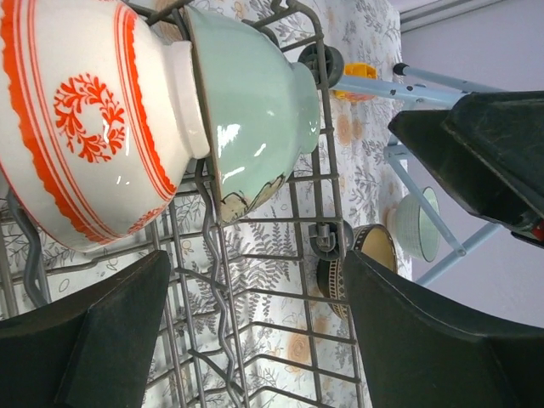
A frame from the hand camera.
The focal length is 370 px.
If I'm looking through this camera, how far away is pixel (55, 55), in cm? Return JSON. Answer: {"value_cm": 10.8}
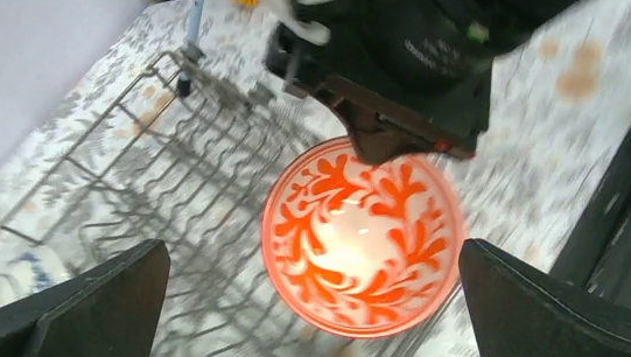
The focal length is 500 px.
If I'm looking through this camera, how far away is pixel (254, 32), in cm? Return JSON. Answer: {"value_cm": 70.6}
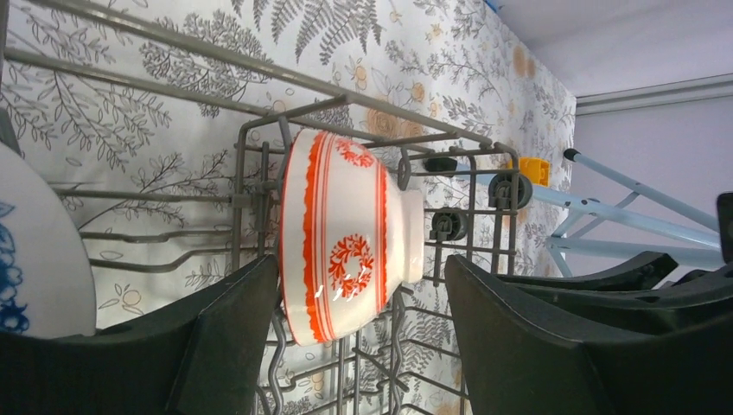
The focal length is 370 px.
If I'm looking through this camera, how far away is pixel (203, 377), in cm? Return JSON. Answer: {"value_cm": 8.1}
